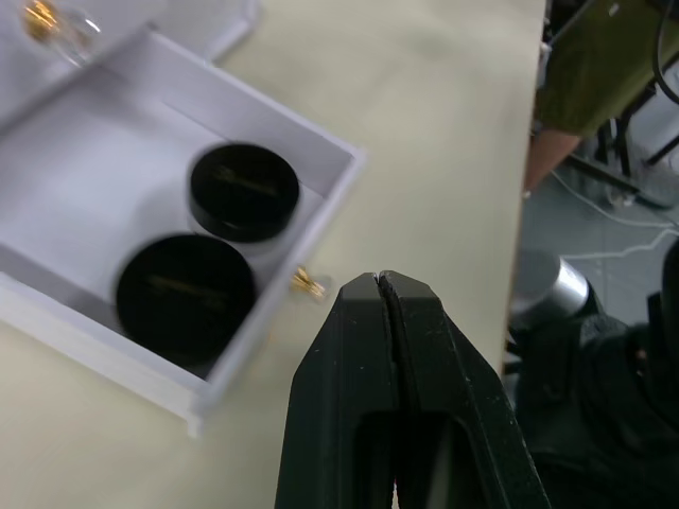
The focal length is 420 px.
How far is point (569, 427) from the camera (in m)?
0.30
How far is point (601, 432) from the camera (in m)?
0.28
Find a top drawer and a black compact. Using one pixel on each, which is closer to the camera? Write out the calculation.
Top drawer: at (38, 64), depth ≈ 14.7 cm
Black compact: at (244, 188), depth ≈ 19.5 cm
Compare the depths: 14.7 < 19.5
Closer to the camera: top drawer
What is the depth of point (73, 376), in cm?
17.2
